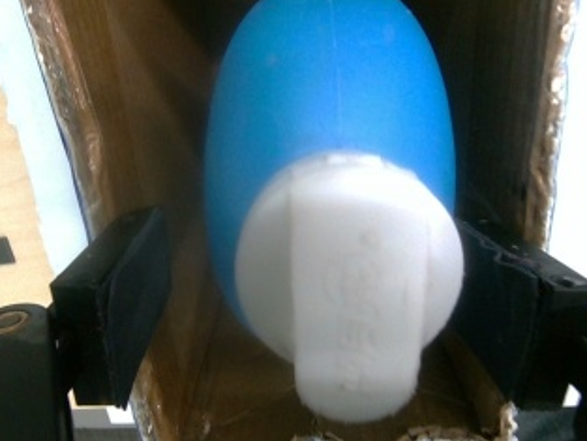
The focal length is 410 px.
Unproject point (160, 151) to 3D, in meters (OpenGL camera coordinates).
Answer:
(-0.043, 0.022, -0.128)

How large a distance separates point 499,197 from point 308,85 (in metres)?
0.05

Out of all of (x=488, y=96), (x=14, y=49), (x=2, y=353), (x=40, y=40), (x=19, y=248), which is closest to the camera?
(x=2, y=353)

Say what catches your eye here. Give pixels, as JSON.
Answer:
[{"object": "blue egg-shaped bottle", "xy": [332, 107]}, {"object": "white cap", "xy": [351, 284]}]

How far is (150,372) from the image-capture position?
9.2cm

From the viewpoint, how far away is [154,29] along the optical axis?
13.1 cm

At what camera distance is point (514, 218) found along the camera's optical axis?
0.269 ft

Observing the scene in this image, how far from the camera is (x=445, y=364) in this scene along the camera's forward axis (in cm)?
12.8

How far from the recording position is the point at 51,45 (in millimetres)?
77

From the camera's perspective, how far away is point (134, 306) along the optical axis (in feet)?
0.24

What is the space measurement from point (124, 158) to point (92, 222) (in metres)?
0.03

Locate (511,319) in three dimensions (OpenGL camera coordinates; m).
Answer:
(0.038, -0.017, -0.074)

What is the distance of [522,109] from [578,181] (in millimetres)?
204

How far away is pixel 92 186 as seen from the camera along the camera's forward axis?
87mm

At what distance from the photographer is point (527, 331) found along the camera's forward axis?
0.07 meters

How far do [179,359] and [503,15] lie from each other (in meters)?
0.13

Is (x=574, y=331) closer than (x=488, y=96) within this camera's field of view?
Yes

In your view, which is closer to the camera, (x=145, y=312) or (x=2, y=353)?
(x=2, y=353)
